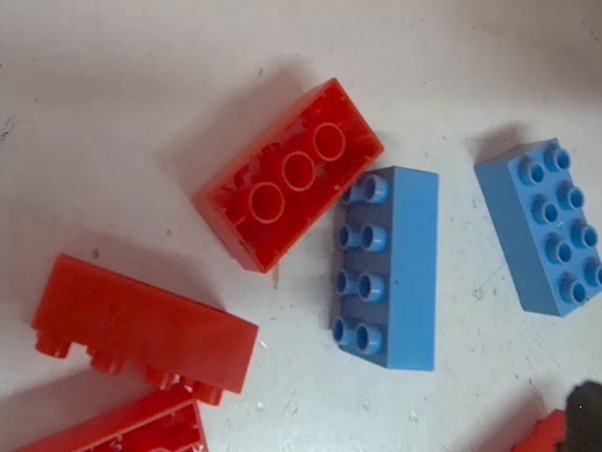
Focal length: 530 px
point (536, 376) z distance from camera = 263 millimetres
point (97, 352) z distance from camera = 156 millimetres
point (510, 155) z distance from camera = 246 millimetres
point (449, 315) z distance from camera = 243 millimetres
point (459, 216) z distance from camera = 247 millimetres
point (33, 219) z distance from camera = 168 millimetres
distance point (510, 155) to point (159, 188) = 154 millimetres
